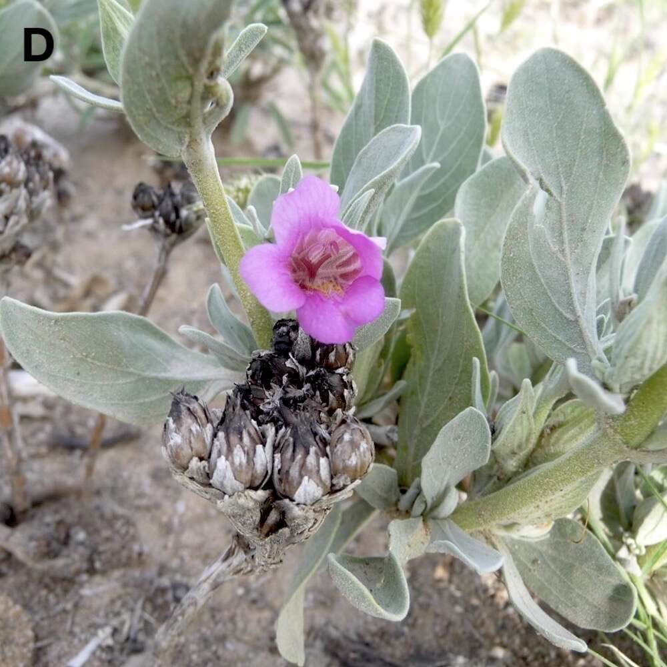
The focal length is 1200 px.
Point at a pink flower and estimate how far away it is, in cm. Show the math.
Position in the image: (317, 265)
Opposite edges: (281, 195), (352, 337)
Apparent span = sqrt((352 - 281)^2 + (337 - 195)^2) = 159 px
Real span ≈ 2.3 cm
Depth = focal length * real span / apparent span = 1200 * 2.3 / 159 = 17.4 cm
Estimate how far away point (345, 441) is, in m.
0.172
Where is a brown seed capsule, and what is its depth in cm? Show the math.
Position in the image: (239, 450)
Opposite edges: (237, 491), (239, 397)
Apparent span = sqrt((239 - 237)^2 + (491 - 397)^2) = 94 px
Real span ≈ 1.3 cm
Depth = focal length * real span / apparent span = 1200 * 1.3 / 94 = 16.6 cm
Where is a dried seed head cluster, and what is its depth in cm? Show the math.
Position in the image: (277, 425)
Opposite edges: (171, 461), (353, 397)
Apparent span = sqrt((353 - 171)^2 + (461 - 397)^2) = 193 px
Real span ≈ 2.8 cm
Depth = focal length * real span / apparent span = 1200 * 2.8 / 193 = 17.4 cm
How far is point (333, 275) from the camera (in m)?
0.182
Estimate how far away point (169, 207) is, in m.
0.239
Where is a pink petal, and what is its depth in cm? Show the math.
Position in the image: (303, 209)
Opposite edges: (273, 233), (331, 187)
Apparent span = sqrt((331 - 273)^2 + (233 - 187)^2) = 74 px
Real span ≈ 1.1 cm
Depth = focal length * real span / apparent span = 1200 * 1.1 / 74 = 17.8 cm
